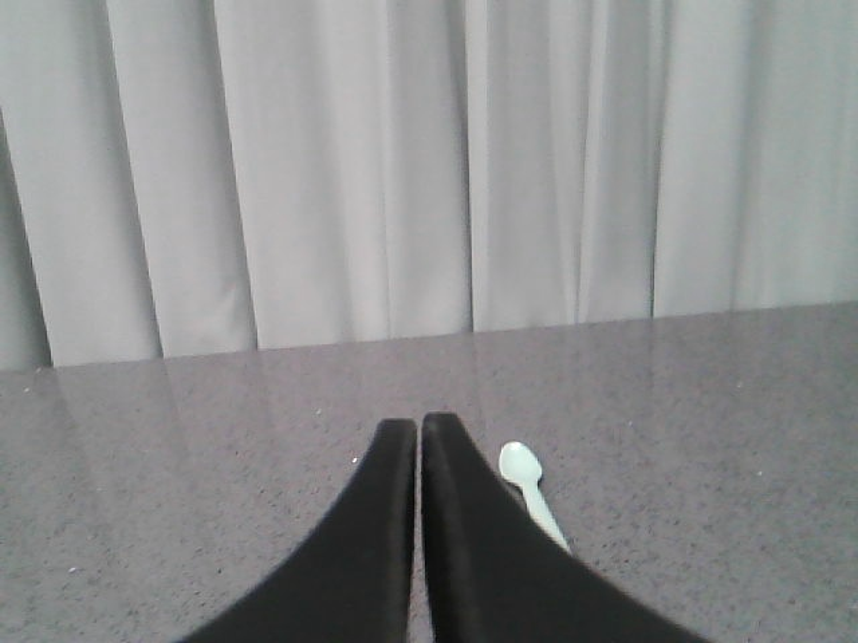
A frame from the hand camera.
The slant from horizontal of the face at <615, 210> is 90 degrees.
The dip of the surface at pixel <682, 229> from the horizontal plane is 88 degrees.
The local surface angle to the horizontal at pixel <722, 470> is 0 degrees.
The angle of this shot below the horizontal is 21 degrees.
